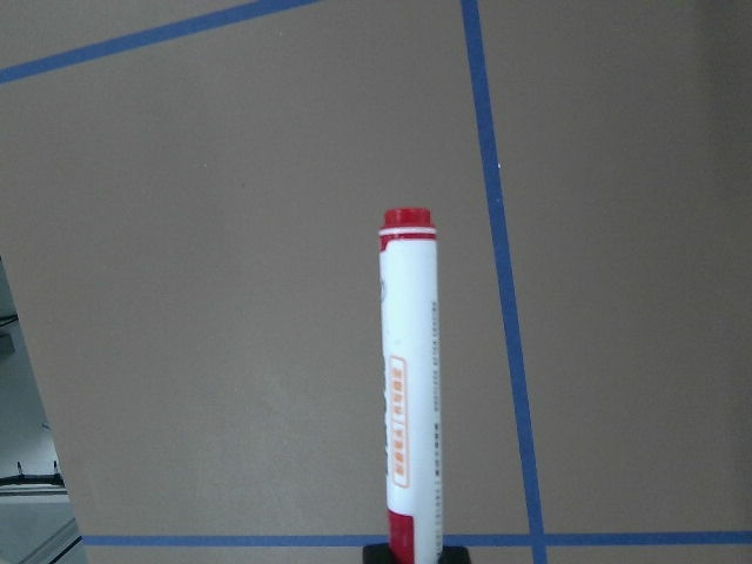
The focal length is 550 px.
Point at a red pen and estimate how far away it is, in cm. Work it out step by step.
Position in the image: (410, 389)
Endpoints: (384, 386), (439, 385)
Apparent size = √((439 - 384)² + (386 - 385)²) = 55 px
Real size ≈ 1.3 cm
Depth = focal length × real size / apparent size = 550 × 1.3 / 55 = 13.0 cm
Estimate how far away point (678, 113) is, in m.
0.321
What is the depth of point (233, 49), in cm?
36.6
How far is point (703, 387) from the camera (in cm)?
34.9
